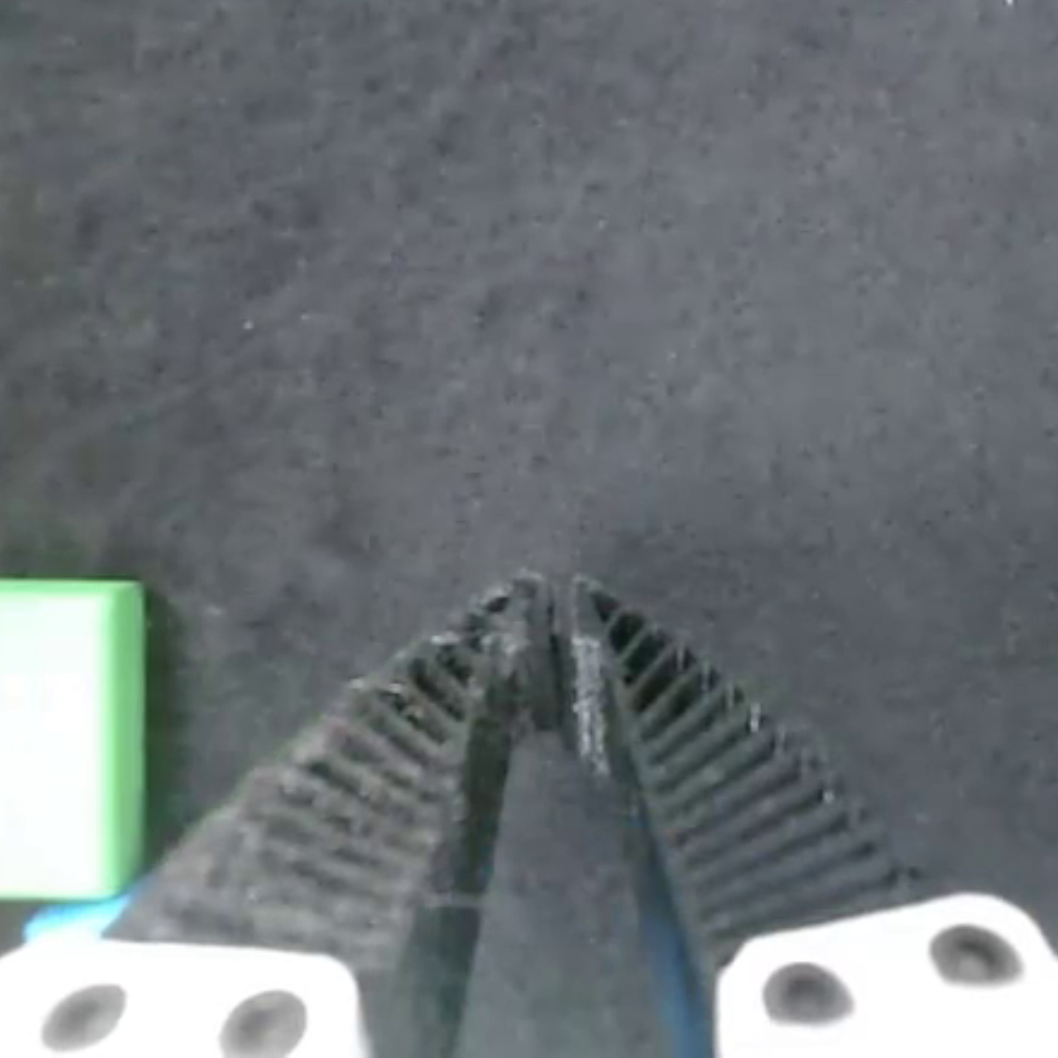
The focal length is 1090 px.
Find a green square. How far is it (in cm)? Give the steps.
Location: (15, 672)
Opposite edges: (16, 581), (16, 896)
Size in the image = 896 - 581 = 315 px
Actual size ≈ 3.5 cm
Distance from the camera = focal length * actual size / size in the image = 1090 * 3.5 / 315 = 12.1 cm
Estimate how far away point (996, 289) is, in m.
0.135
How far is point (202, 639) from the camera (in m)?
0.132
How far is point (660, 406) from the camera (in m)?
0.133
